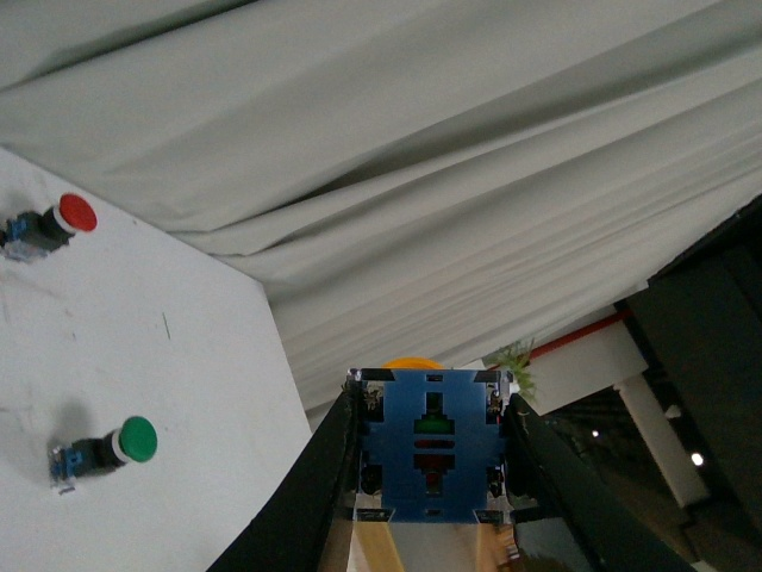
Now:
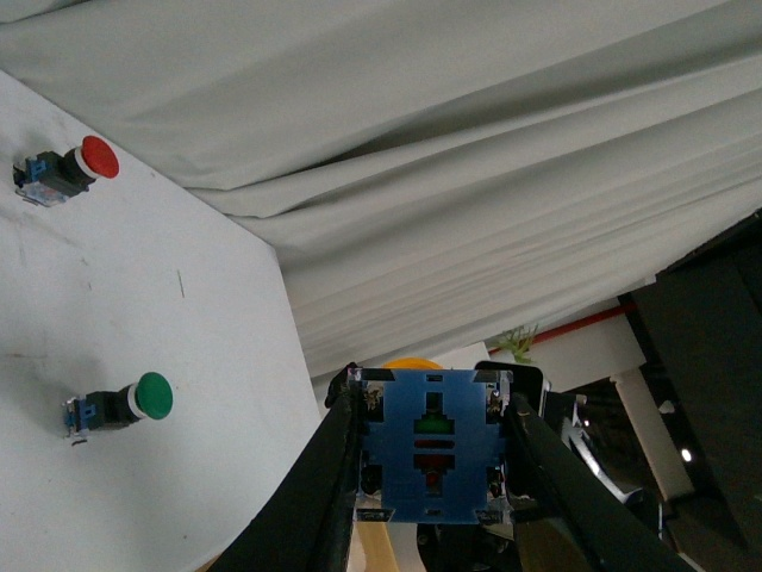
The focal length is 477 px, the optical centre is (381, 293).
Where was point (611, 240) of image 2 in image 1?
[594, 250]
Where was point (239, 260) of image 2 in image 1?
[226, 298]
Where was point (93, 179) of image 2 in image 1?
[72, 234]
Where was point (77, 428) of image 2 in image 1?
[64, 476]
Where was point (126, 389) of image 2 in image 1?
[111, 434]
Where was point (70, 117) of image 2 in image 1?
[51, 175]
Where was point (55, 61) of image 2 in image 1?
[32, 126]
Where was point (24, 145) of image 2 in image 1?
[6, 207]
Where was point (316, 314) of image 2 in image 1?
[308, 344]
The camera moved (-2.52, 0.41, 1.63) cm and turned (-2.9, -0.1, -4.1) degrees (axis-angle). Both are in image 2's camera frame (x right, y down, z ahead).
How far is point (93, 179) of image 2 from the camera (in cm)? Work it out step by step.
In image 1: (72, 234)
Lens distortion: small
Without the rotation = (72, 234) rotated by (2.9, 0.1, 4.1) degrees = (76, 187)
Disparity in x = 76 - 93 = -17 px
Pixels from centre = 76 - 381 = -305 px
Depth = (focal length * move right - pixels from centre * move ahead) / disparity = (477 * (-2.52) - (-305) * 1.63) / (-17) = (-1202.04 - (-497.15)) / (-17) = -704.89 / (-17) = 41.5 cm
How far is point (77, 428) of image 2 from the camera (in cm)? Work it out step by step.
In image 1: (64, 476)
Lens distortion: small
Without the rotation = (64, 476) rotated by (2.9, 0.1, 4.1) degrees = (59, 426)
Disparity in x = 59 - 77 = -18 px
Pixels from centre = 59 - 381 = -322 px
Depth = (focal length * move right - pixels from centre * move ahead) / disparity = (477 * (-2.52) - (-322) * 1.63) / (-18) = (-1202.04 - (-524.86)) / (-18) = -677.18 / (-18) = 37.6 cm
